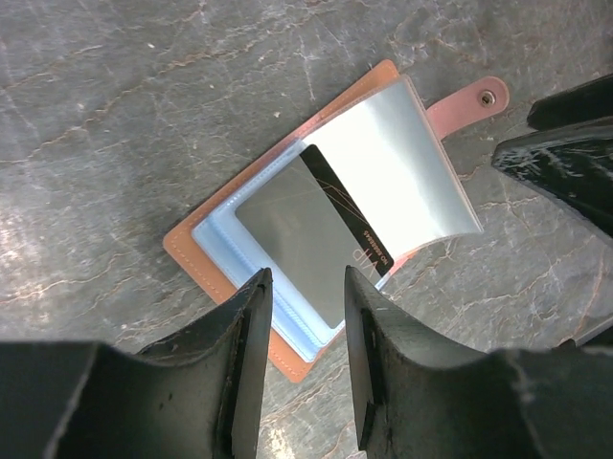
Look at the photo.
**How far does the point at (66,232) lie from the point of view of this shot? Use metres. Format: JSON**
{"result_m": 0.153}

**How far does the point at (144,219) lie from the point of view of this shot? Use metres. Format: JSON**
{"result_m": 0.166}

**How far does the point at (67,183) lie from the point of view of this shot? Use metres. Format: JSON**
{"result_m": 0.152}

